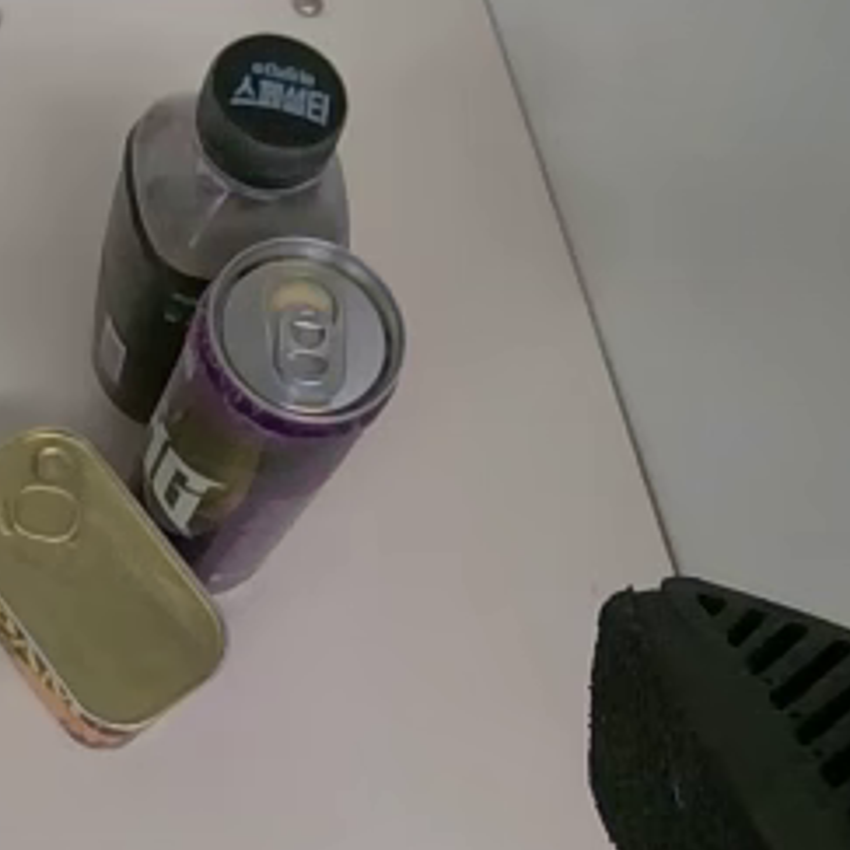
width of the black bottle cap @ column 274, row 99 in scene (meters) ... 0.038
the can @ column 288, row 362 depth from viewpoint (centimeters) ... 36.0
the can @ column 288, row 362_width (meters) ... 0.051
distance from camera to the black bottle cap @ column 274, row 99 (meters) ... 0.371
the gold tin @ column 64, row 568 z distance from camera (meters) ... 0.437
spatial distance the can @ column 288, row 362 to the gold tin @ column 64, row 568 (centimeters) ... 11.7
